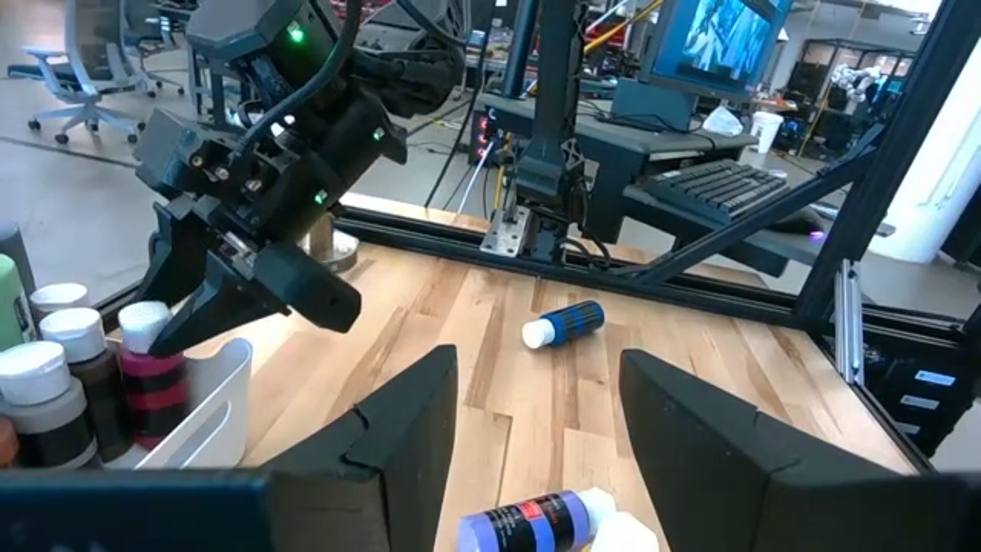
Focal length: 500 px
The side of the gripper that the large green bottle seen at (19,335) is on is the left.
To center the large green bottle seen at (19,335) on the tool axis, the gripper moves 26.4 cm left and 6.1 cm down.
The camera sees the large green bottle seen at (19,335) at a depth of 26.2 cm.
